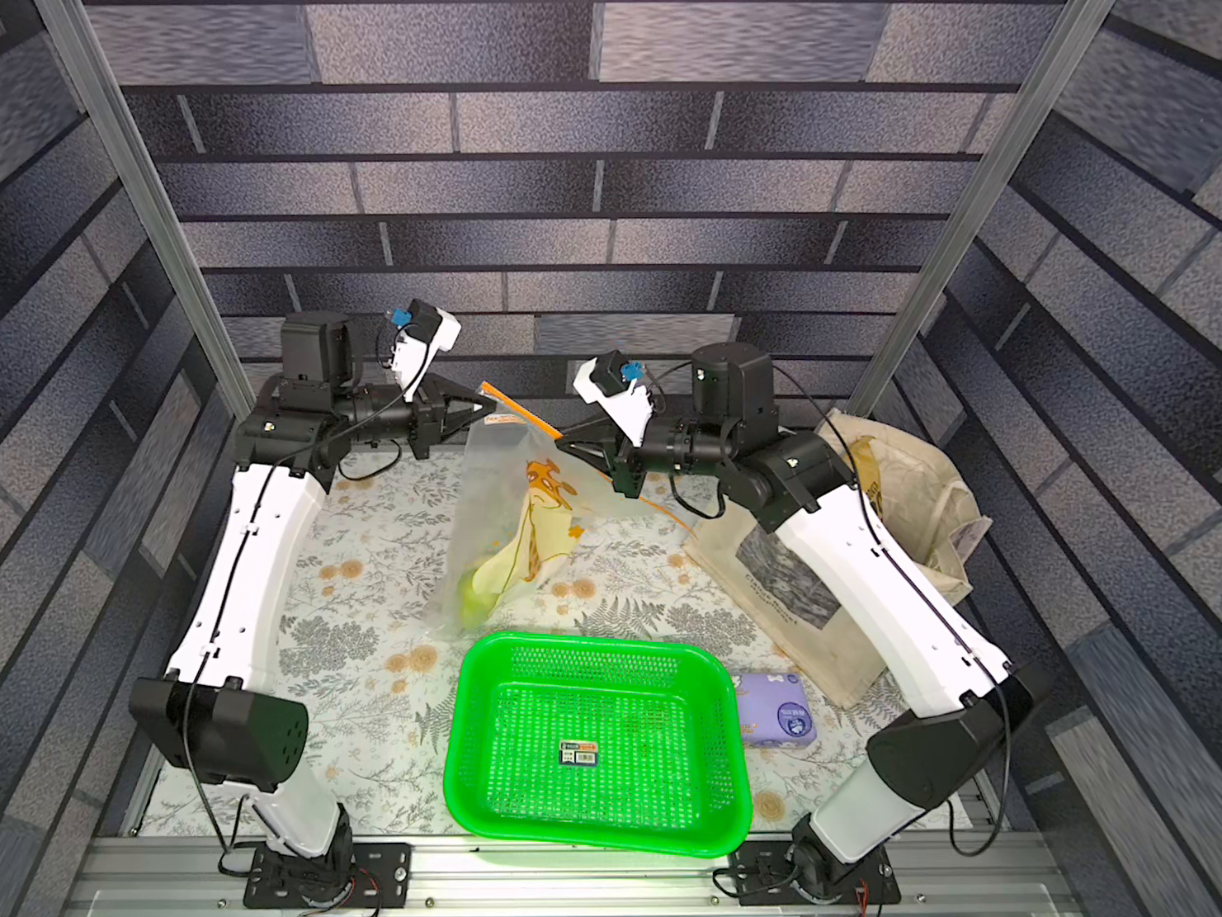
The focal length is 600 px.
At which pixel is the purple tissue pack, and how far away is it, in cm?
(776, 708), 82.8 cm
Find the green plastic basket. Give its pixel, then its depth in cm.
(633, 741), 86.2 cm
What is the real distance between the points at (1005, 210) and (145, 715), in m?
1.177
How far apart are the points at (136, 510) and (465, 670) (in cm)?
52.5
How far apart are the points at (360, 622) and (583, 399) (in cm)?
60.3
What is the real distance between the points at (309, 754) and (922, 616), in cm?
77.4
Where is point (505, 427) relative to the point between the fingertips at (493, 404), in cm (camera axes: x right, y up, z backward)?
1.3, -2.4, -1.5
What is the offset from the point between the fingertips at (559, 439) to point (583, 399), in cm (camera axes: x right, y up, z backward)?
1.8, 2.8, 9.6
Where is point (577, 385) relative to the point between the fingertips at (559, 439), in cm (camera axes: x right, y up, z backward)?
1.1, 4.1, 10.1
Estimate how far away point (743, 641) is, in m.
0.969
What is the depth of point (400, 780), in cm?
83.0
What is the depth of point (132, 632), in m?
0.853
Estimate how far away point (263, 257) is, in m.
0.957
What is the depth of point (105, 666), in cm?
79.2
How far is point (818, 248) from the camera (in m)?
0.953
